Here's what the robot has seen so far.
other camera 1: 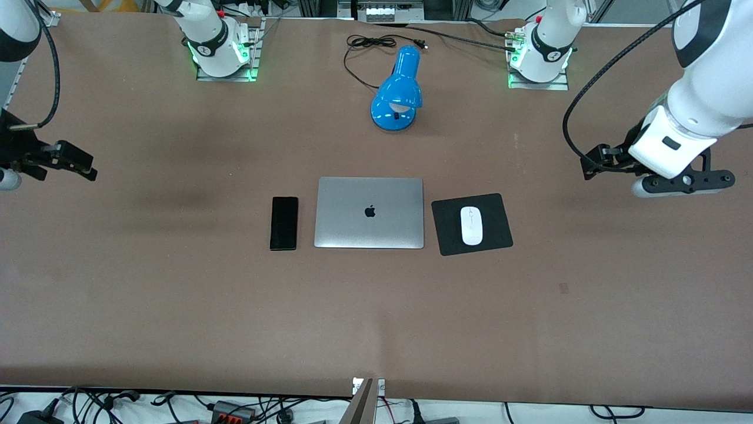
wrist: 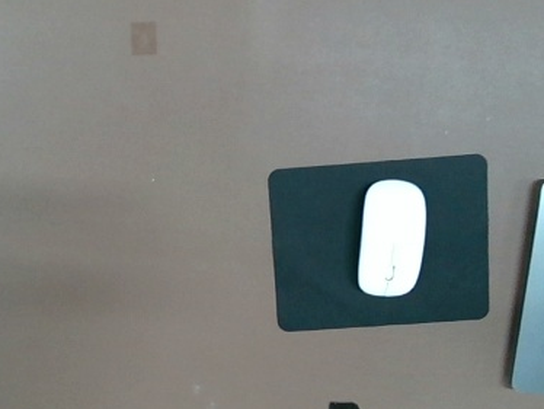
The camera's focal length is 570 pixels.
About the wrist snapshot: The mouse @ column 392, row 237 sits 0.548 m from the camera.
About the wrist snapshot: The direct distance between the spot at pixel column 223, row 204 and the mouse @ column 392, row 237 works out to 0.162 m.
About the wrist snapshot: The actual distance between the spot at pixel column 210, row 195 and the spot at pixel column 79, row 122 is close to 0.145 m.
